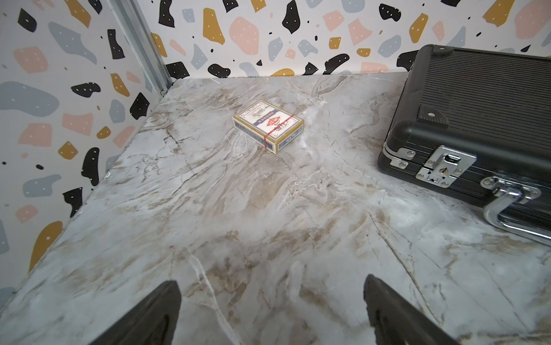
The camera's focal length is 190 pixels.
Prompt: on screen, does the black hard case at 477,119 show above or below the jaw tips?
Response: Above

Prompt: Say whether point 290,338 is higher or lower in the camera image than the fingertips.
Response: Lower

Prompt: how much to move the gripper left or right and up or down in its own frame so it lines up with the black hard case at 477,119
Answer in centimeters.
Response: 18 cm to the right, then 5 cm up

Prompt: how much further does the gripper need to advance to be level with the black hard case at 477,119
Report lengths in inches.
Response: Roughly 4 in

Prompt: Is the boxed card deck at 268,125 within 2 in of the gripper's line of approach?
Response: Yep

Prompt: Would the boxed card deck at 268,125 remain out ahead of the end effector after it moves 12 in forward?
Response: Nope

